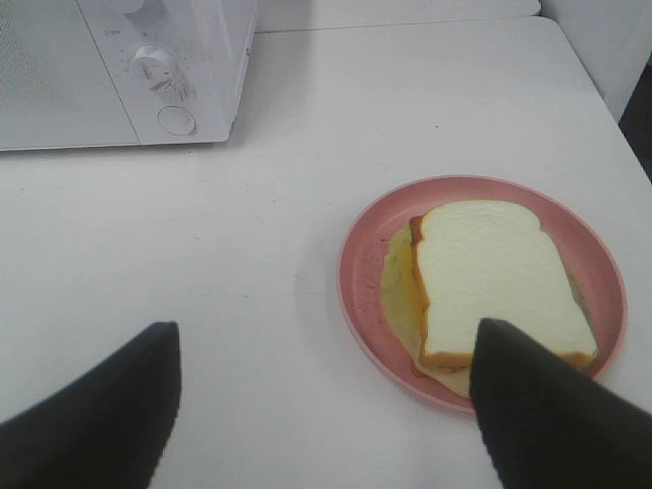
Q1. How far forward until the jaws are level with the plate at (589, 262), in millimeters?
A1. 254 mm.

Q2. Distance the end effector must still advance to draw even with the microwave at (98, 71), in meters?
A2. 0.388 m.

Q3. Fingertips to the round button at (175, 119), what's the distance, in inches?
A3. 17.0 in.

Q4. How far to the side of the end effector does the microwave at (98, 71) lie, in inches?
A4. 7.8 in left.

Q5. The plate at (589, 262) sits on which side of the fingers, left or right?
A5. Right.

